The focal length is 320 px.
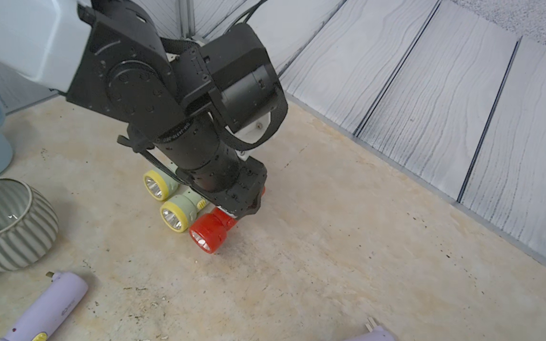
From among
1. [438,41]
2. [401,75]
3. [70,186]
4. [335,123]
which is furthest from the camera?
[335,123]

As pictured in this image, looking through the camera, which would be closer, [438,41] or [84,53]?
[84,53]

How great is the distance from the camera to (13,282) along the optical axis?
0.384 m

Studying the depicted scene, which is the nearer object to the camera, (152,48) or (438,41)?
(152,48)

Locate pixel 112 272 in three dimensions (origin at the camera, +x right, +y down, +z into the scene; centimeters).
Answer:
(-21.0, 12.6, 40.8)

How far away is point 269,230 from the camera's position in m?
0.480

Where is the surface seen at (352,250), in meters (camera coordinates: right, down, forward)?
(0.122, 0.116, 0.476)

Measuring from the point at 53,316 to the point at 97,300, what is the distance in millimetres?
51

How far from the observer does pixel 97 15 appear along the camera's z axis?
204 millimetres

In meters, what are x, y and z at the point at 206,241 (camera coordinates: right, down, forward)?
(-0.088, 0.092, 0.422)

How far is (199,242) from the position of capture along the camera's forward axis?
43.1 centimetres

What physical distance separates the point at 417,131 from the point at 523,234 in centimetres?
24.0

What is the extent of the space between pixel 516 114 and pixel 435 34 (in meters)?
0.169

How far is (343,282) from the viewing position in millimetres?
438

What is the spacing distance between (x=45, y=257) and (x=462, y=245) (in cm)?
61.2

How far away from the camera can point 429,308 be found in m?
0.425

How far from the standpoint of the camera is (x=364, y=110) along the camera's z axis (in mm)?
647

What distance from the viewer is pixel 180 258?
432 millimetres

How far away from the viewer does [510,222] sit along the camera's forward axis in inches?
21.01

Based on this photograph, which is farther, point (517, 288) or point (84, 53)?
point (517, 288)

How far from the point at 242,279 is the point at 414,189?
35.1 centimetres

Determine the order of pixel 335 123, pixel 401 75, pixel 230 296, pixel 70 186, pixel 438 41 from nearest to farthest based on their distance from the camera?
1. pixel 230 296
2. pixel 70 186
3. pixel 438 41
4. pixel 401 75
5. pixel 335 123

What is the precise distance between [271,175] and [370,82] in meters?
0.254
